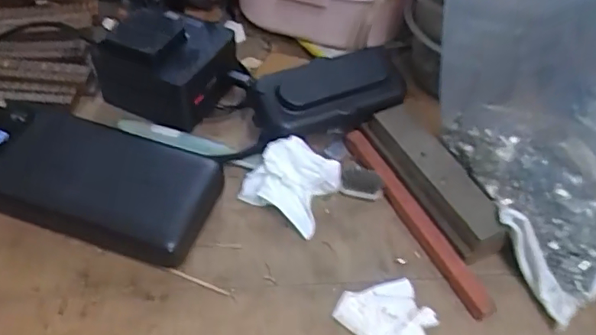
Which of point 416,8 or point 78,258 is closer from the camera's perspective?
point 78,258

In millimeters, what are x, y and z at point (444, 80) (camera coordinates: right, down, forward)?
(93, -55, 340)

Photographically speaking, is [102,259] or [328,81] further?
[328,81]

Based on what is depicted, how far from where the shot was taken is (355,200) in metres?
0.35

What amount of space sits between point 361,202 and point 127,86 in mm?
173

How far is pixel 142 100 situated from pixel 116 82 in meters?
0.02

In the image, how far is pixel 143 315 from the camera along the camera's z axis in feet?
0.97

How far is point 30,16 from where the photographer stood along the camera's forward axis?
0.44 meters

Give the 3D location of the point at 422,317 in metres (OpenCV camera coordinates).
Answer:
(0.069, 0.082, 0.294)

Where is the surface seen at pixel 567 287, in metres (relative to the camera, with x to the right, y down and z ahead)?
(0.156, 0.070, 0.311)

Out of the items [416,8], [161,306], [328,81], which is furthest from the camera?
[416,8]

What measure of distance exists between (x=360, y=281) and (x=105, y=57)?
0.22m

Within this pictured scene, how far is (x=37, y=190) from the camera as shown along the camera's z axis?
31.1 centimetres

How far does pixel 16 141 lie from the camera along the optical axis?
13.17 inches

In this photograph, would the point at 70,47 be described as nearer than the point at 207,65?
No

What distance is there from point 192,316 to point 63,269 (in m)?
0.08

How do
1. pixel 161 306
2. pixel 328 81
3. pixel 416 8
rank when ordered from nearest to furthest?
pixel 161 306 → pixel 328 81 → pixel 416 8

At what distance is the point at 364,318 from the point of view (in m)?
0.29

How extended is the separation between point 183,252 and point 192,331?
4.6 cm

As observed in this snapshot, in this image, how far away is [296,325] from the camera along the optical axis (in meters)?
0.29

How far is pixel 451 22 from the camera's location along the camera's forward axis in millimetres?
306

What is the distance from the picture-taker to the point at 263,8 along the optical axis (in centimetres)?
43.6

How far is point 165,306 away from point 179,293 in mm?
10
